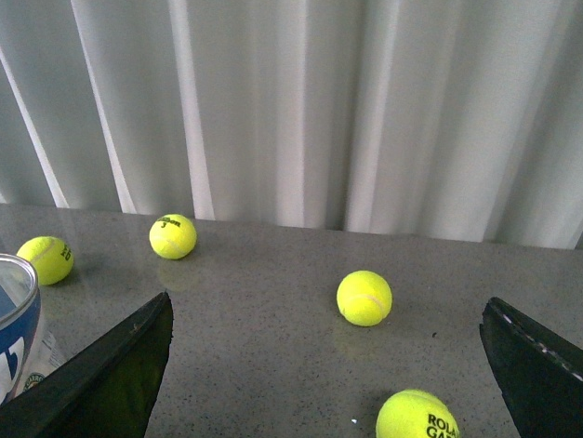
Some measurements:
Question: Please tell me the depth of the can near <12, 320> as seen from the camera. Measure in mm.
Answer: I'd estimate 208 mm.

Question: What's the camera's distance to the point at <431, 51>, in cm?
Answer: Roughly 51.4 cm.

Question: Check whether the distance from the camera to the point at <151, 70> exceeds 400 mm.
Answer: Yes.

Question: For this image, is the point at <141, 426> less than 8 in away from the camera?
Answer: Yes.

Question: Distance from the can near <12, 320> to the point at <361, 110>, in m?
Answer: They're about 0.501 m apart.

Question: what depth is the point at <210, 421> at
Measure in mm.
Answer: Close to 354 mm.

